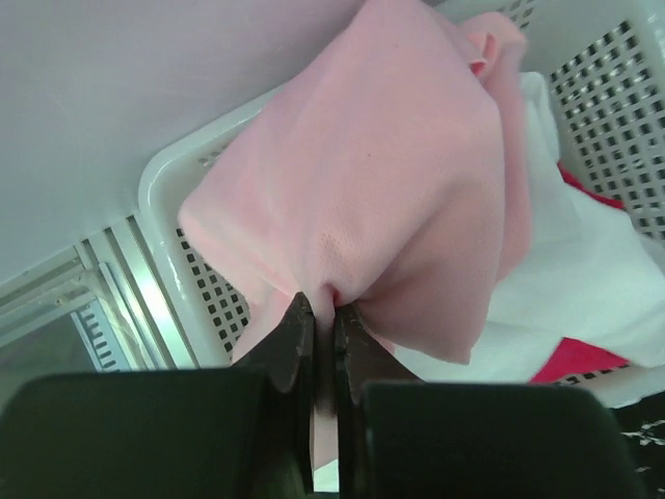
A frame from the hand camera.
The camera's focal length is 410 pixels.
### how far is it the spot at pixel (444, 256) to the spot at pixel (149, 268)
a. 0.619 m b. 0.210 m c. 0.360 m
c

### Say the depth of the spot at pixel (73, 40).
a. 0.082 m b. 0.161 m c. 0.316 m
b

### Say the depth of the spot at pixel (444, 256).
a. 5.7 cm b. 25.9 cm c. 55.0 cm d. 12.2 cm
d

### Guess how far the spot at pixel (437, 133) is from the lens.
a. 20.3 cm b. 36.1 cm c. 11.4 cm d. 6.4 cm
c

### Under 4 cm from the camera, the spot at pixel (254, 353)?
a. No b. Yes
a

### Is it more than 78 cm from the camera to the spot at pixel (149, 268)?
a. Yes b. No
b

